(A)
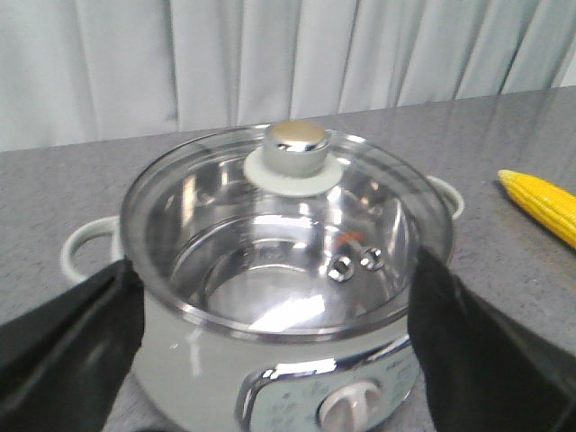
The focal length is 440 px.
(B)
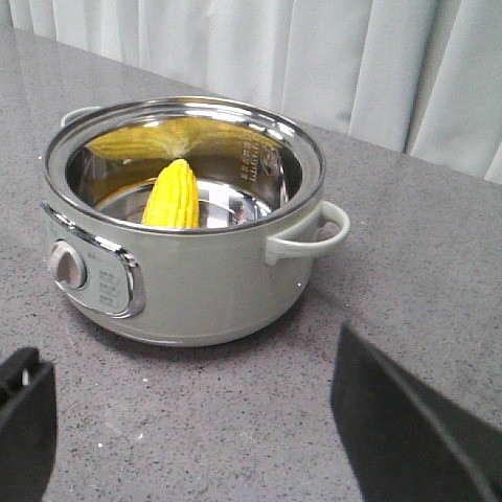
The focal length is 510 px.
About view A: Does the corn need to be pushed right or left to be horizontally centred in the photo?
left

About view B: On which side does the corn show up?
left

